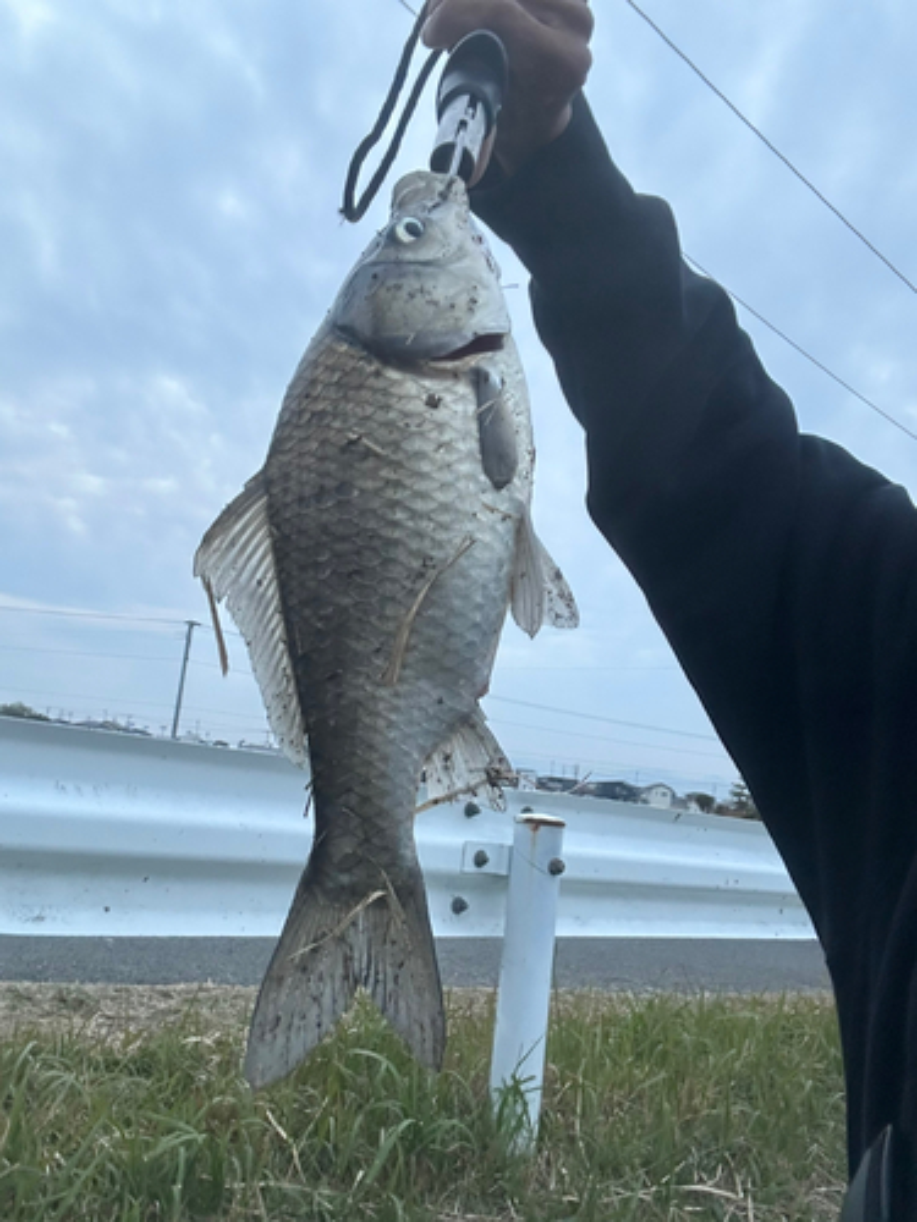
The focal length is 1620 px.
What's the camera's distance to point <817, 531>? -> approx. 8.6 ft
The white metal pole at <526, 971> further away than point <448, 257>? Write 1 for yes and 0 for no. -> 1
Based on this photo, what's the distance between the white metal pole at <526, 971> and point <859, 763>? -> approx. 4.3 ft
